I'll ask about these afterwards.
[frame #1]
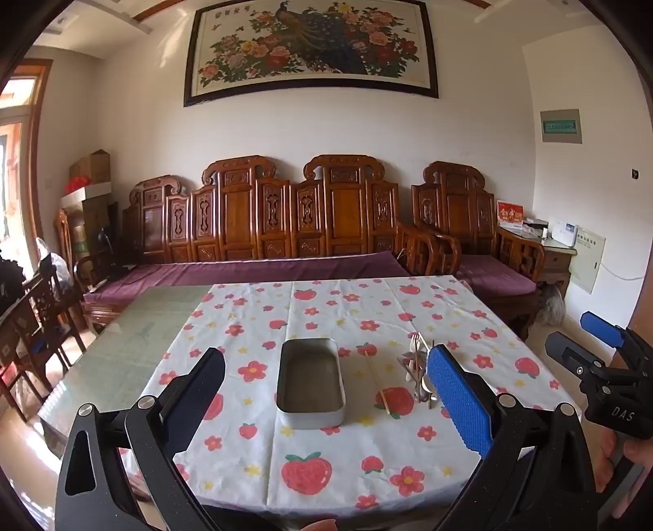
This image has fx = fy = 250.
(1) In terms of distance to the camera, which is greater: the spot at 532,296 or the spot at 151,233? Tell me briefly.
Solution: The more distant is the spot at 151,233.
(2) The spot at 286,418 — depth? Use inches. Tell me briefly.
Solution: It's roughly 14.7 inches from the lens.
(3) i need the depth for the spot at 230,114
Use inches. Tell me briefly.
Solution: 53.2 inches, roughly.
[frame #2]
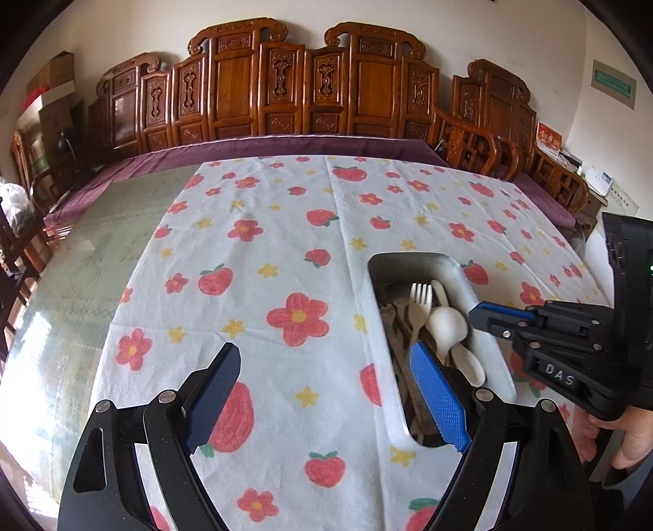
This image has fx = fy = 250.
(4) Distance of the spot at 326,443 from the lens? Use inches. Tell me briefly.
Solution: 7.5 inches, roughly.
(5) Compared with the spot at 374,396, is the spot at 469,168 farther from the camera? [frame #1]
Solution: Yes.
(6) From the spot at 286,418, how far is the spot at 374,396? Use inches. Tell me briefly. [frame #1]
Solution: Best guess: 7.4 inches.
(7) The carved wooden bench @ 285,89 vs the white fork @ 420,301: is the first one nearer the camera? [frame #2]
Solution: No.
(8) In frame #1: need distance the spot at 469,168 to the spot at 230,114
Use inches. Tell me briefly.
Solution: approx 68.4 inches
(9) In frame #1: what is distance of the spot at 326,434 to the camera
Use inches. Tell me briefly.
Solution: It's roughly 15.1 inches from the lens.
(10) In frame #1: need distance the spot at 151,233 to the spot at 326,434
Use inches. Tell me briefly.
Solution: They're about 73.1 inches apart.
